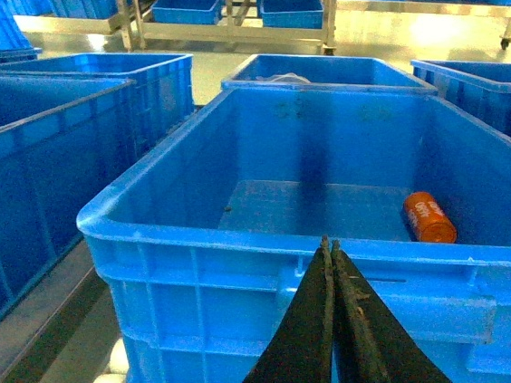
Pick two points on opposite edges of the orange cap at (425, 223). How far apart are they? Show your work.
Physical size ≈ 4.3 cm
Opposite edges: (413, 232), (443, 211)
Apparent size = √((443 − 413)² + (232 − 211)²) = 37 px
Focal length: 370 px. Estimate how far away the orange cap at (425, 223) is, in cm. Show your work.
Depth = focal length × physical size / apparent size = 370 × 4.3 / 37 = 43.0 cm
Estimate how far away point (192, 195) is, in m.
0.35
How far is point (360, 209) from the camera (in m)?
0.53
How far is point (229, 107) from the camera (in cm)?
52.3
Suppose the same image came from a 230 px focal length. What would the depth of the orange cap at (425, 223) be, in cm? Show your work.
Depth = focal length × physical size / apparent size = 230 × 4.3 / 37 = 26.7 cm
